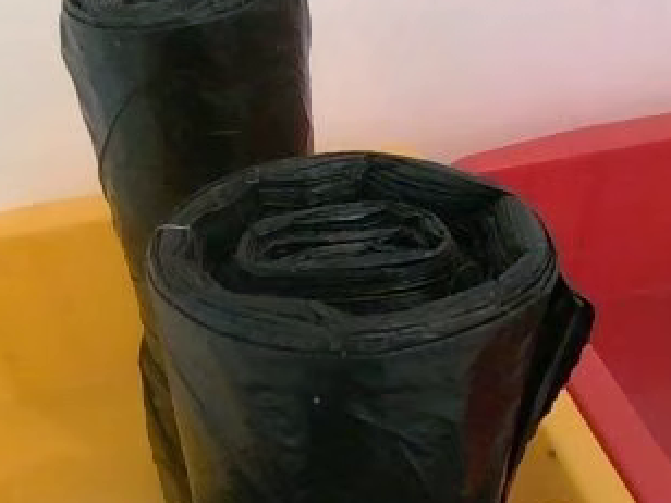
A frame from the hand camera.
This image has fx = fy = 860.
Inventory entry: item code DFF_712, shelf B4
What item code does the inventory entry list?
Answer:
The item code listed is DFF_712.
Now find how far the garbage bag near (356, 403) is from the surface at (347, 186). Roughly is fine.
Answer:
4 centimeters.
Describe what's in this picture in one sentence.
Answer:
Two rolls of black plastic bags stand upright near yellow and red plastic bins, with a pale wall behind.
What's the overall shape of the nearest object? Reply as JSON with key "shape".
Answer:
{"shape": "cylinder"}
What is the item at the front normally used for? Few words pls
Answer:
lining bins and holding trash
